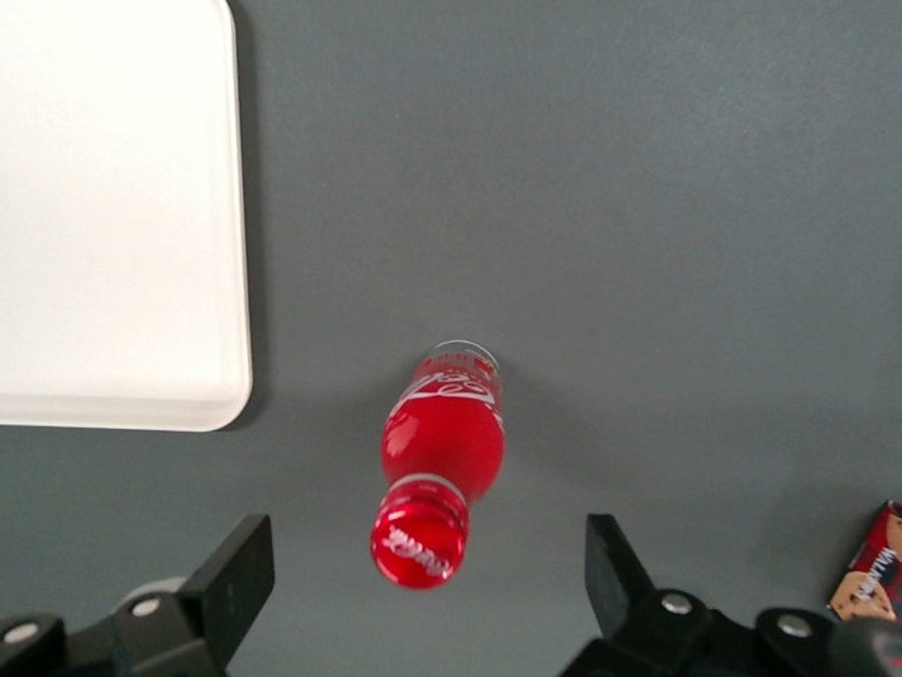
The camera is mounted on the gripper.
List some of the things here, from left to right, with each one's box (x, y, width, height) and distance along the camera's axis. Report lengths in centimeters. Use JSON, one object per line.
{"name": "white tray", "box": [0, 0, 251, 430], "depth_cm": 33.0}
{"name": "red soda bottle", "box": [371, 340, 134, 248], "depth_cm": 20.1}

